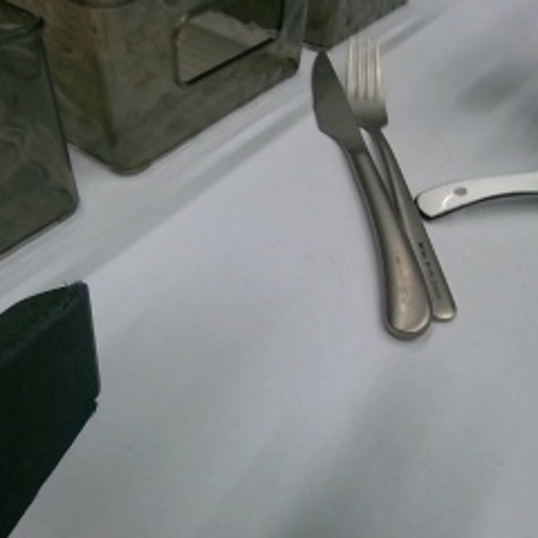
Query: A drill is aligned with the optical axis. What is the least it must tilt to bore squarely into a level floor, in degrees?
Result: About 41 degrees
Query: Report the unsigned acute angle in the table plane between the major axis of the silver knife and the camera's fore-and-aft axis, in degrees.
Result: About 12 degrees
